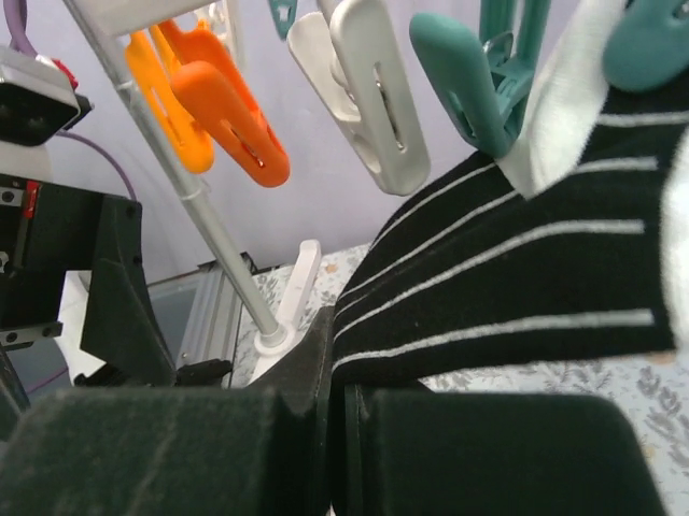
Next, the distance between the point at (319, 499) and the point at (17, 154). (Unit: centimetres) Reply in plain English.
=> The distance of the point at (319, 499) from the point at (17, 154) is about 25.5 cm.
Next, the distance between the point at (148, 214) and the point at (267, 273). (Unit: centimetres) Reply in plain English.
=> The distance of the point at (148, 214) from the point at (267, 273) is about 20.9 cm.
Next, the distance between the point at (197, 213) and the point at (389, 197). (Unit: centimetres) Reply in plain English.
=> The distance of the point at (197, 213) from the point at (389, 197) is about 33.2 cm.
